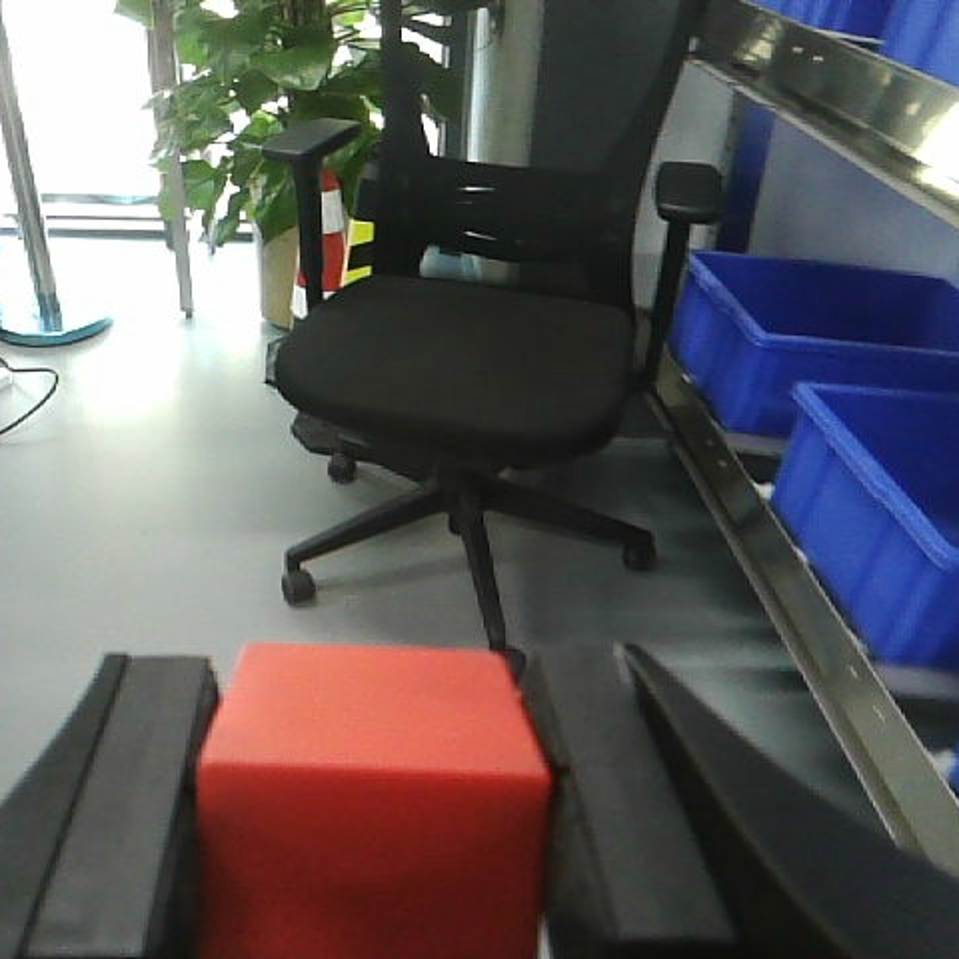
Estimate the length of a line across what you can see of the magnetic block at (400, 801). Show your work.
True span ≈ 3.1 cm
Opposite edges: (198, 801), (548, 801)
Span in pixels = 548 - 198 = 350 px
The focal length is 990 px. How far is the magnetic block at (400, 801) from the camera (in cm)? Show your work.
Depth = focal length * true span / span in pixels = 990 * 3.1 / 350 = 8.8 cm
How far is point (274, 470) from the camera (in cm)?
193.4
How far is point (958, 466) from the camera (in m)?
1.24
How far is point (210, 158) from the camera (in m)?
2.43
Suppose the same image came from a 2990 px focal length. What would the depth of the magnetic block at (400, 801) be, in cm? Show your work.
Depth = focal length * true span / span in pixels = 2990 * 3.1 / 350 = 26.5 cm
